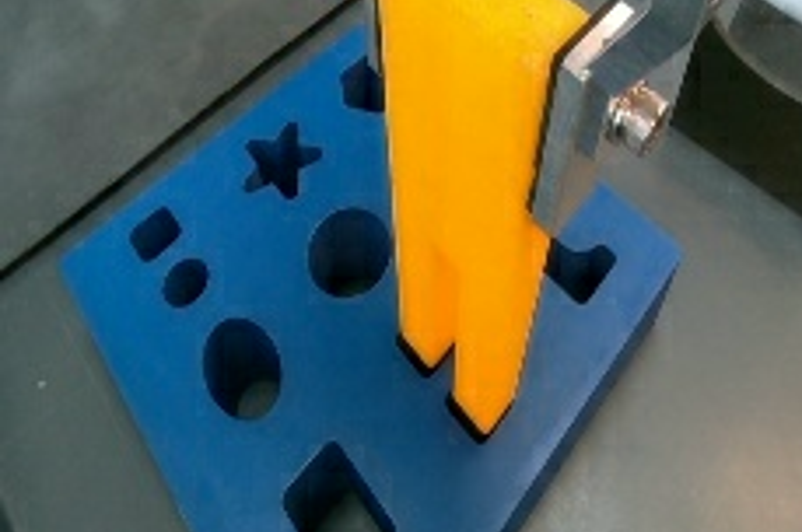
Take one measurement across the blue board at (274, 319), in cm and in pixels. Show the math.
Actual size ≈ 24.3 cm
Edge pixels: (117, 215), (536, 494)
Apparent size = √((536 - 117)² + (494 - 215)²) = 503 px
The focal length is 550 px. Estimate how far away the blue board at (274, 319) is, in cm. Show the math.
Depth = focal length × actual size / apparent size = 550 × 24.3 / 503 = 26.6 cm
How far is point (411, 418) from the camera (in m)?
0.239
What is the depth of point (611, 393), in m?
0.292
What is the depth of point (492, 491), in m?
0.223
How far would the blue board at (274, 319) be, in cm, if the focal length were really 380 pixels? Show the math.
Depth = focal length × actual size / apparent size = 380 × 24.3 / 503 = 18.4 cm
